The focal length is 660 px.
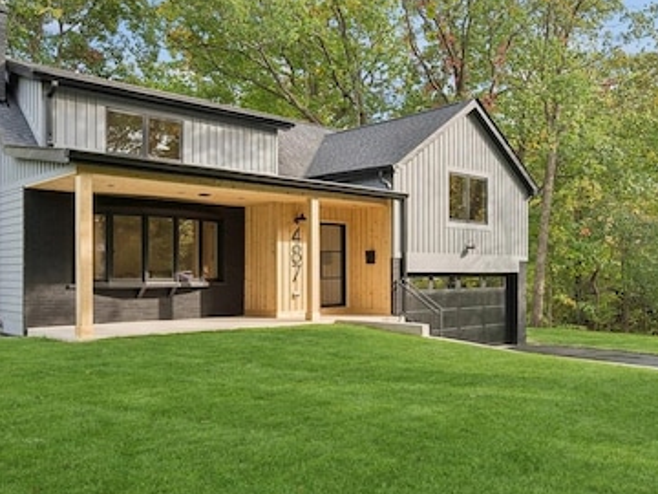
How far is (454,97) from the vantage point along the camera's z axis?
1035 inches

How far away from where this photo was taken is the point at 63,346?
954 centimetres

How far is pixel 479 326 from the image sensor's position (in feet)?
52.4

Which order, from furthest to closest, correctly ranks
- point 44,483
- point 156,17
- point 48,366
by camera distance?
1. point 156,17
2. point 48,366
3. point 44,483

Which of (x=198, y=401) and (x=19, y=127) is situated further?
(x=19, y=127)

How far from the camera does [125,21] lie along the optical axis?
27.1 metres

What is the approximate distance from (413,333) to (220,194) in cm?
455

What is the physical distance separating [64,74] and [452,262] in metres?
9.06

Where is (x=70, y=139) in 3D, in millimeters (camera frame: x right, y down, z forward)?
(-4616, -1916, 12158)

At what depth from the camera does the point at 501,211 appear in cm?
1703

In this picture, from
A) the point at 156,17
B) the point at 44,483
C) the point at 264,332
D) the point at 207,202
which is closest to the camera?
the point at 44,483

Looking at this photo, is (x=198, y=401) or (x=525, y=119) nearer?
(x=198, y=401)

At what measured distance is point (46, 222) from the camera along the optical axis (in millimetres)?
12015

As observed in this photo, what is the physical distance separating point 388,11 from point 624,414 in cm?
2249

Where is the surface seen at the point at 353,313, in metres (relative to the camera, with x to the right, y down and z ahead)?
(0.58, 1.52, 15.18)

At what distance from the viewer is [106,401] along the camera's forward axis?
6220mm

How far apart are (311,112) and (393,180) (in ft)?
49.3

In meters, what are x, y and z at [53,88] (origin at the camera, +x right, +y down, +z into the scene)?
(-4.84, -2.79, 12.00)

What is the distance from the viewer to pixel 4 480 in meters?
4.12

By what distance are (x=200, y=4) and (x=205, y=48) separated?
1.86 meters

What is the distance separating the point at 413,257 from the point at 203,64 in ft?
56.3

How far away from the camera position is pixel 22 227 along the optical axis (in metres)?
11.8
